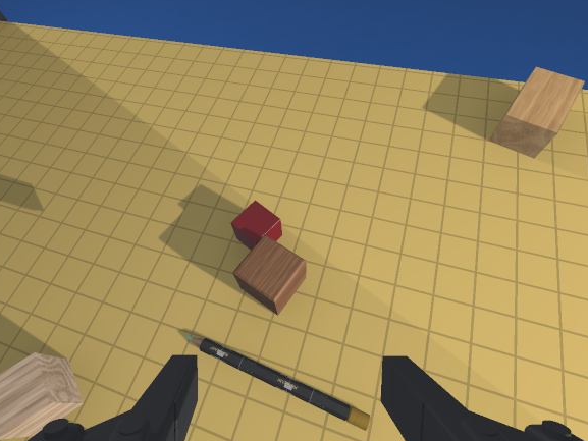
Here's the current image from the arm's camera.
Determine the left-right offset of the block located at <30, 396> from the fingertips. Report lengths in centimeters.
14.9 centimeters left
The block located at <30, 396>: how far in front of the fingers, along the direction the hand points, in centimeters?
Around 8.8 centimeters
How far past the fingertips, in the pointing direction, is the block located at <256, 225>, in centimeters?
Around 14.3 centimeters
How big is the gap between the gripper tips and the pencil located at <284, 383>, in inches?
Around 4.5 inches
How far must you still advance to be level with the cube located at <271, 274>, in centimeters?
Around 11.1 centimeters
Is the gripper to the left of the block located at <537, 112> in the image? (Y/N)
Y
